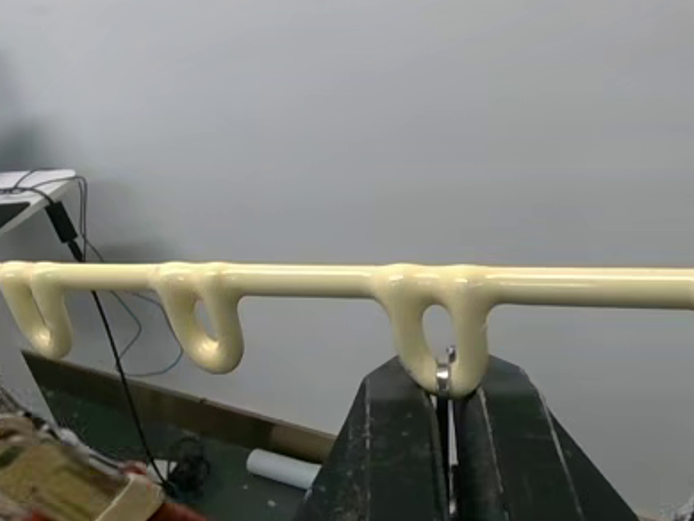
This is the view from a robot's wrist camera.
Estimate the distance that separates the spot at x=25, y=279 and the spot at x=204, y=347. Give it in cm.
approximately 3.4 centimeters
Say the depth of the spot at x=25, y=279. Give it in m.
approximately 0.114 meters
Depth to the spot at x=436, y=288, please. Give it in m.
approximately 0.083 meters
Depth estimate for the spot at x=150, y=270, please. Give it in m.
approximately 0.104 meters
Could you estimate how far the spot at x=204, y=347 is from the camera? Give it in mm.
approximately 103 millimeters
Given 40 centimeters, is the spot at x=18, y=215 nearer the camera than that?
no
